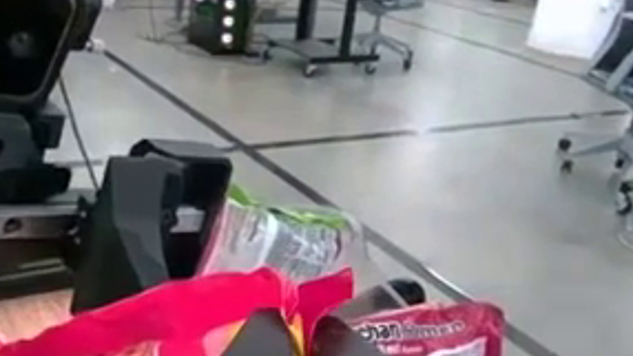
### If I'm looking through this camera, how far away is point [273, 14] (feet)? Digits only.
20.2

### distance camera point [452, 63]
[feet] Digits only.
20.4

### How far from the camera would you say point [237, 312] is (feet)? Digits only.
0.4

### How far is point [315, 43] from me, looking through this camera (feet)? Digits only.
19.5

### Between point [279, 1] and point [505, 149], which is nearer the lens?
point [505, 149]

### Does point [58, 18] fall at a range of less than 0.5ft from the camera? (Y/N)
N

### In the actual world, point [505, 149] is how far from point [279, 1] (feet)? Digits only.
8.8

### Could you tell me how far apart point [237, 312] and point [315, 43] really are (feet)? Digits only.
19.5

